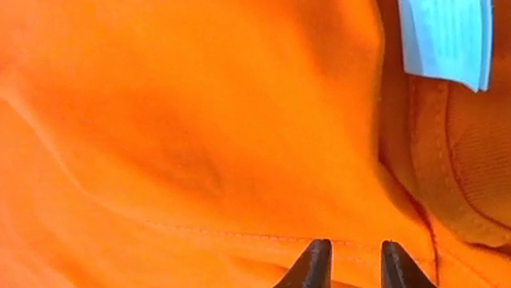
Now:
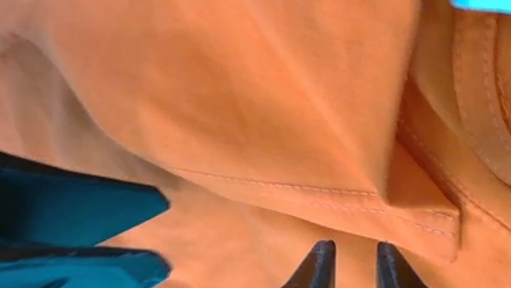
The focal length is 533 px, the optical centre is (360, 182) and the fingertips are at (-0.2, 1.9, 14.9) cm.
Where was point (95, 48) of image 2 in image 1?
[69, 106]
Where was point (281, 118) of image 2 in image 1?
[254, 174]
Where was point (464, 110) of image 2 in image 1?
[419, 170]
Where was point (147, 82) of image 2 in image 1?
[122, 139]
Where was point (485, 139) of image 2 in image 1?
[439, 199]
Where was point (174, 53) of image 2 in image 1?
[147, 111]
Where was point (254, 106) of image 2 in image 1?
[228, 163]
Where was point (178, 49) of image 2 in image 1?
[151, 107]
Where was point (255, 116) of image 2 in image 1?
[230, 171]
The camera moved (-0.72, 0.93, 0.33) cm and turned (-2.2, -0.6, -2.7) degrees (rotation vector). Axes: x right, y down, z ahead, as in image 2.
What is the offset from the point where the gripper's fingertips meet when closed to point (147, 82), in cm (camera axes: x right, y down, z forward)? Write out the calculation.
Same point in image 1: (122, 139)
Lens distortion: small
Without the rotation = (122, 139) rotated by (2.2, 0.6, 2.7) degrees = (130, 108)
Shift in y = 108 - 82 = 26 px
Pixels from centre = 108 - 182 = -74 px
Depth = (focal length * move down - pixels from centre * move ahead) / shift = (533 * 0.93 - (-74) * 0.33) / 26 = (495.69 - (-24.42)) / 26 = 520.11 / 26 = 20.0 cm
Right of the camera = (x - centre x) * depth / focal length = (147 - 360) * 20.0 / 533 = -8.0 cm
Down from the camera = (y - centre y) * depth / focal length = (82 - 182) * 20.0 / 533 = -3.8 cm
Offset = (right, down, depth) - fingertips = (-8.0, -3.8, 20.0) - (-0.2, 1.9, 14.9) = (-7.8, -5.7, 5.1) cm
Between the fingers? no
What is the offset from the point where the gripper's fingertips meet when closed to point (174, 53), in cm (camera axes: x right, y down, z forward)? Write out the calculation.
Same point in image 1: (147, 111)
Lens distortion: small
Without the rotation = (147, 111) rotated by (2.2, 0.6, 2.7) degrees = (156, 81)
Shift in y = 81 - 53 = 28 px
Pixels from centre = 81 - 182 = -101 px
Depth = (focal length * move down - pixels from centre * move ahead) / shift = (533 * 0.93 - (-101) * 0.33) / 28 = (495.69 - (-33.33)) / 28 = 529.02 / 28 = 18.9 cm
Right of the camera = (x - centre x) * depth / focal length = (174 - 360) * 18.9 / 533 = -6.6 cm
Down from the camera = (y - centre y) * depth / focal length = (53 - 182) * 18.9 / 533 = -4.6 cm
Offset = (right, down, depth) - fingertips = (-6.6, -4.6, 18.9) - (-0.2, 1.9, 14.9) = (-6.4, -6.5, 4.0) cm
Between the fingers? no
